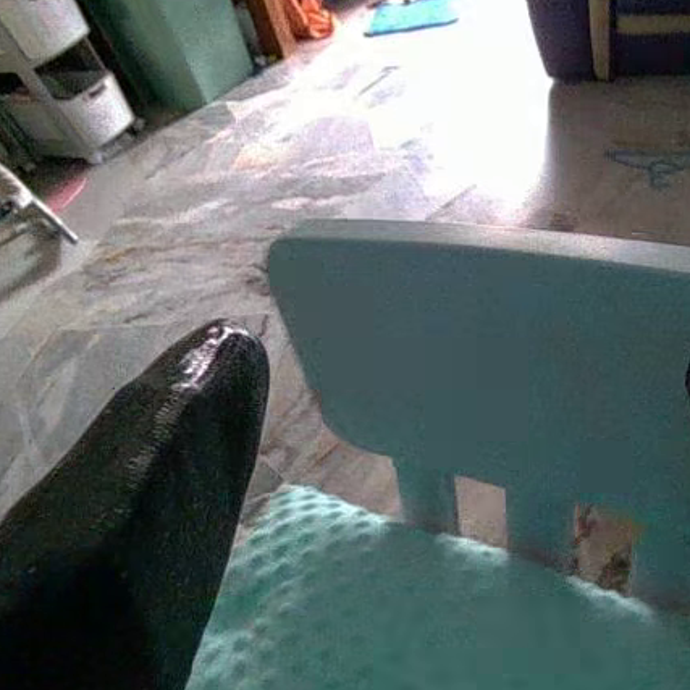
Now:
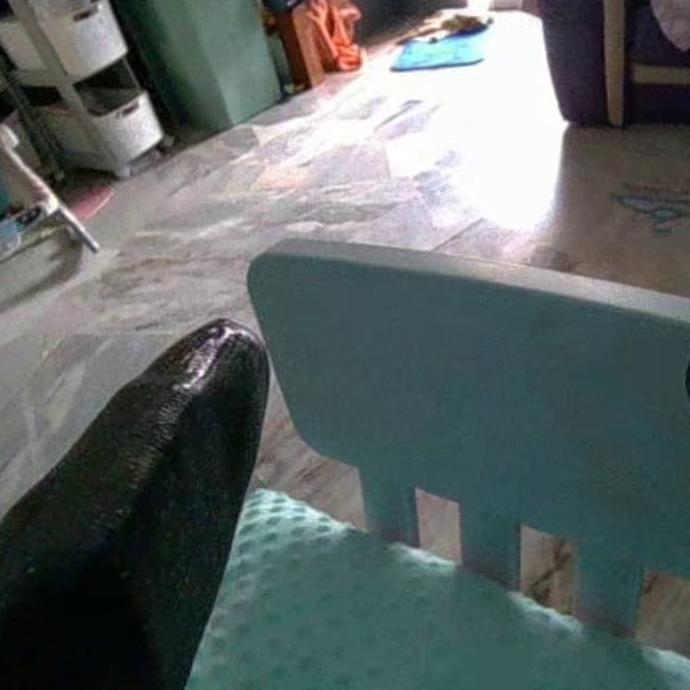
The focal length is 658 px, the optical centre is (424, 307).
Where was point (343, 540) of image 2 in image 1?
[386, 535]
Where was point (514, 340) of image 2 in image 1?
[572, 316]
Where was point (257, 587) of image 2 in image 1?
[301, 592]
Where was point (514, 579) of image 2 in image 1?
[569, 561]
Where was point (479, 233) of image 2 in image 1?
[472, 199]
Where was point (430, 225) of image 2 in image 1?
[421, 194]
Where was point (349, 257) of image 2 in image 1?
[380, 236]
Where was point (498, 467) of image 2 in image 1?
[551, 450]
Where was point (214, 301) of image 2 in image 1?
[203, 287]
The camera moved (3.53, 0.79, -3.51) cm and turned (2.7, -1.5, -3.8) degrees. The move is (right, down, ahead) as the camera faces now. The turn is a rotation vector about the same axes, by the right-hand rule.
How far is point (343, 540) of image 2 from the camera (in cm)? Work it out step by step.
In image 1: (386, 535)
Lens distortion: small
Without the rotation = (386, 535) rotated by (-2.7, 1.5, 3.8) degrees = (386, 567)
Parallax in x = 386 - 343 = 43 px
Pixels from centre = 386 - 424 = -38 px
Depth = (focal length · move right - pixels from centre · move ahead) / parallax = (658 · 3.53 - (-38) · (-3.51)) / 43 = (2322.74 - 133.38) / 43 = 2189.36 / 43 = 50.9 cm
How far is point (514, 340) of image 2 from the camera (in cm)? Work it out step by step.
In image 1: (572, 316)
Lens distortion: small
Without the rotation = (572, 316) rotated by (-2.7, 1.5, 3.8) degrees = (589, 358)
Parallax in x = 589 - 514 = 75 px
Pixels from centre = 589 - 424 = 165 px
Depth = (focal length · move right - pixels from centre · move ahead) / parallax = (658 · 3.53 - 165 · (-3.51)) / 75 = (2322.74 - (-579.15)) / 75 = 2901.89 / 75 = 38.7 cm
